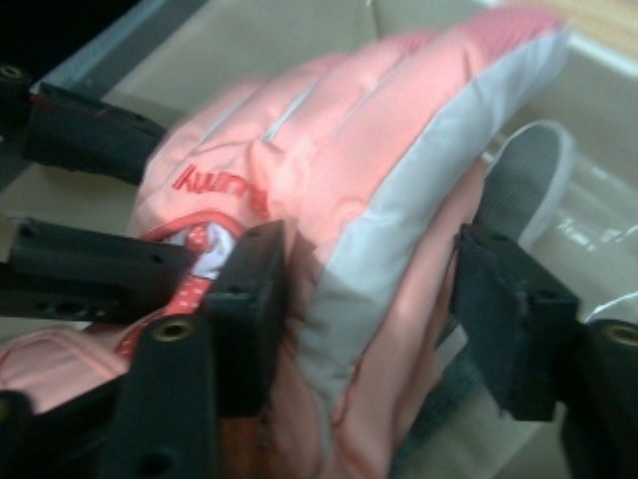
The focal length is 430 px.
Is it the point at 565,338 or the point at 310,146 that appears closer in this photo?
the point at 565,338

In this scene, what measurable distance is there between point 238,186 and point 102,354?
43mm

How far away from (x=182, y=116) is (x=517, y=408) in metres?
0.163

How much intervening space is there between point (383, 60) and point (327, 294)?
0.179ft

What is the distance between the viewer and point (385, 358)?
87 mm

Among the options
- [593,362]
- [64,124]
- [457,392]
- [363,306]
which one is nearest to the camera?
[593,362]

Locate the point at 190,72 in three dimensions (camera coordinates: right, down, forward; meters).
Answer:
(-0.051, -0.066, 0.172)

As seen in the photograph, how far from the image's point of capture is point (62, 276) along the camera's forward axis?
0.080 m

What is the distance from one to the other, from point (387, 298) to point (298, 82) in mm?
63

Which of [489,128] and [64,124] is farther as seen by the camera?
[64,124]

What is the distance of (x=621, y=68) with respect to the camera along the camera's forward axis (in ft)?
0.445

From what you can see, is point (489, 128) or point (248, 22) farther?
point (248, 22)

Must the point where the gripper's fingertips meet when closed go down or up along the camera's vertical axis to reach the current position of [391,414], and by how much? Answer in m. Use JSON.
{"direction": "down", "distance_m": 0.029}

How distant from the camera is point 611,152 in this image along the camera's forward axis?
16.3cm

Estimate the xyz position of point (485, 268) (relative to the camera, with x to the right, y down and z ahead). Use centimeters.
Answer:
(3.2, 0.6, 8.2)

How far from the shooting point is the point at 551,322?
0.068 meters

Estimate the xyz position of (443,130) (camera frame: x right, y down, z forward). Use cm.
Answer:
(2.4, -2.1, 8.3)

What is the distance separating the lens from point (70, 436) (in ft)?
0.194

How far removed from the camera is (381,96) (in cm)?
9.0

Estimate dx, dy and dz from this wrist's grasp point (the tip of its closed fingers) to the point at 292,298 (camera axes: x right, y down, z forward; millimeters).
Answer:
(-17, 6, -22)

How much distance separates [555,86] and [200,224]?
145mm

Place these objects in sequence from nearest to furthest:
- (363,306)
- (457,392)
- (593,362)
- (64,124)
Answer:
1. (593,362)
2. (363,306)
3. (64,124)
4. (457,392)

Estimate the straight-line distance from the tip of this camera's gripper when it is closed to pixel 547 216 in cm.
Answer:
7.0

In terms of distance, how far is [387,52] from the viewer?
9.9 cm

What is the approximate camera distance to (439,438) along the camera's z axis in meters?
0.157

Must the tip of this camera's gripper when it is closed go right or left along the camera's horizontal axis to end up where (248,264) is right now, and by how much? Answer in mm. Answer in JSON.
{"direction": "left", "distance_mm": 24}

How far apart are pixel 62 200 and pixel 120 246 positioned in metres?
0.104
